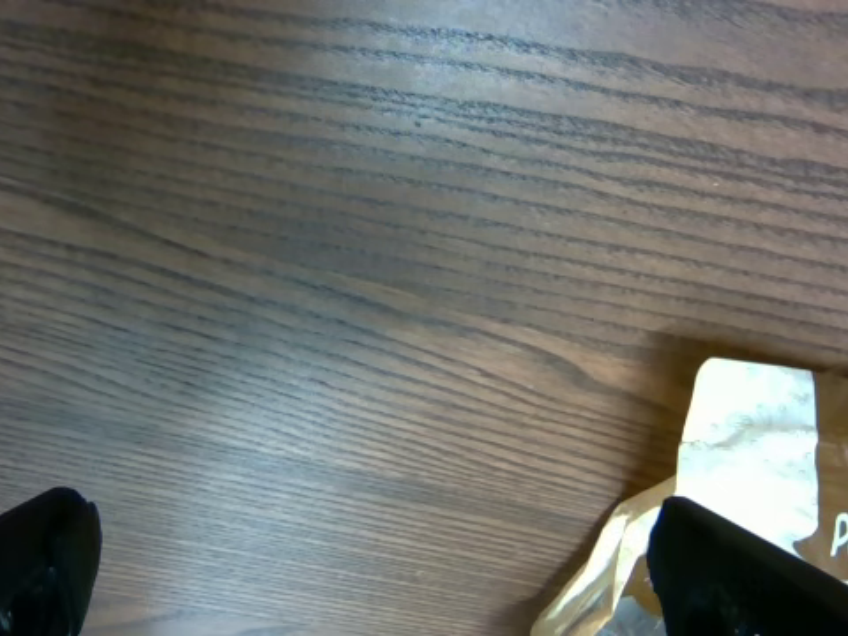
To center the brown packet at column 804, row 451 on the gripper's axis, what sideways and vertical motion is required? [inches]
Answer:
5 in right, 2 in down
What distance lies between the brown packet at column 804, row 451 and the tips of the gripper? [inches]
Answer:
6 in
